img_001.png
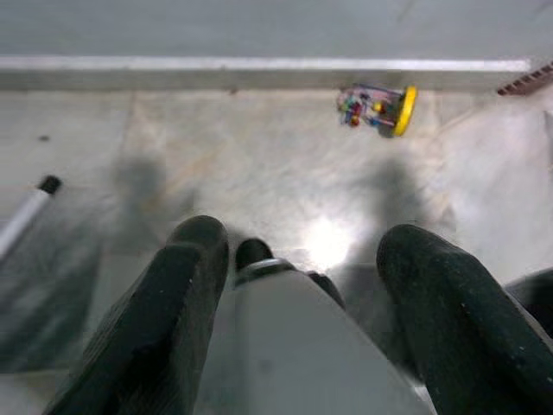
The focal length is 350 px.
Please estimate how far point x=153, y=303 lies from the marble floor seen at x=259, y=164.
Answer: 23.8 inches
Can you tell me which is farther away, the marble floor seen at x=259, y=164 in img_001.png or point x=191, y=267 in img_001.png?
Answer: The marble floor seen at x=259, y=164 in img_001.png
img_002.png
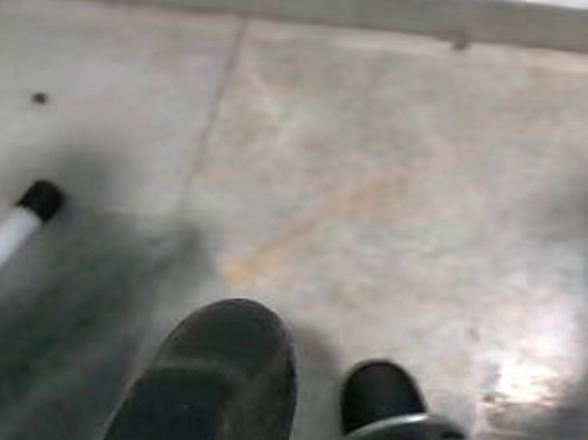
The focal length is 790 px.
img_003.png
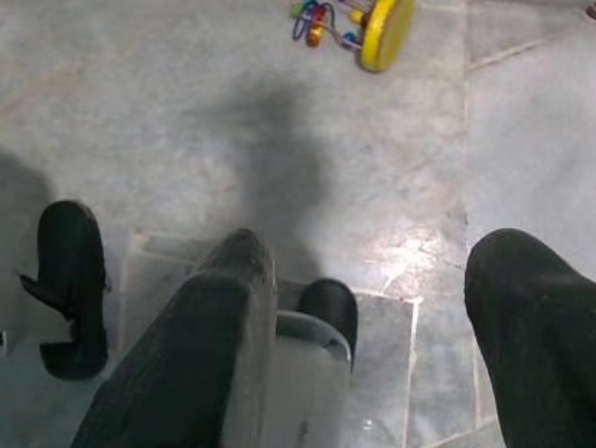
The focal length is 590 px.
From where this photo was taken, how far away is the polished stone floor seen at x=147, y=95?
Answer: 26.5 inches
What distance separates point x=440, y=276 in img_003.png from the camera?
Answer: 25.4 inches
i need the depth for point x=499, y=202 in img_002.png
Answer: 25.8 inches
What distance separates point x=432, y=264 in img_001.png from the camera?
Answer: 2.9 inches
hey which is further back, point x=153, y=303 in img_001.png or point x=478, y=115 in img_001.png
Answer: Point x=478, y=115 in img_001.png
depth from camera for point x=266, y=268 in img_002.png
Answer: 26.3 inches
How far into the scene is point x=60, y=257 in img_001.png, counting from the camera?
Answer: 24.9 inches
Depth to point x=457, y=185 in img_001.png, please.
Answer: 26.8 inches
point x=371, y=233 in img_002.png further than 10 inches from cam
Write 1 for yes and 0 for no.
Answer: 1
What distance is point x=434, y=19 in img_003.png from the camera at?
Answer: 25.2 inches
